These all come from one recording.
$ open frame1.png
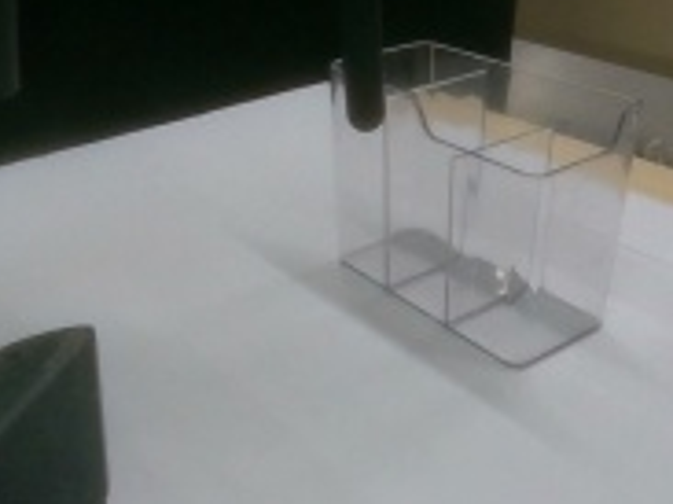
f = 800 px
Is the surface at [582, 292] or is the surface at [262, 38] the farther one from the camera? the surface at [262, 38]
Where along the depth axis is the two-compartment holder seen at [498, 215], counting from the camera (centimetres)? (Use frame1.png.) 30.7 centimetres
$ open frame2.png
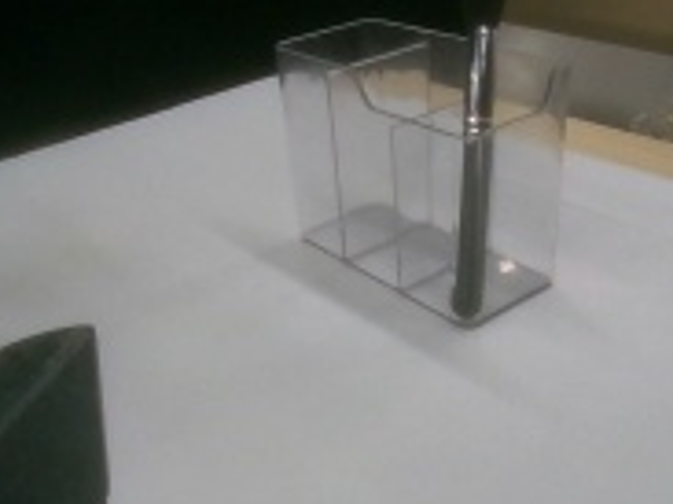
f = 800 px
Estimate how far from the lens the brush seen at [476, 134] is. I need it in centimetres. 30.3 centimetres
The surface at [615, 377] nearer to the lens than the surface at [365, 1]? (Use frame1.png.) no
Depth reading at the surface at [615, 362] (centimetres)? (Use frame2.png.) 31.5 centimetres
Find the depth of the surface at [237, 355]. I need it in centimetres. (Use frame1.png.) 34.6 centimetres
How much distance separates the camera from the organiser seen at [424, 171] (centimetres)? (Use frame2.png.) 32.4 centimetres
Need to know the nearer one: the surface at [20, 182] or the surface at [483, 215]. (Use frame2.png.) the surface at [483, 215]
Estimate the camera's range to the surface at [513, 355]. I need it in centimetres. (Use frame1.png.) 33.6 centimetres
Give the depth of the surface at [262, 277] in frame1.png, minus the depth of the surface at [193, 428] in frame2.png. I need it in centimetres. 10.5 centimetres
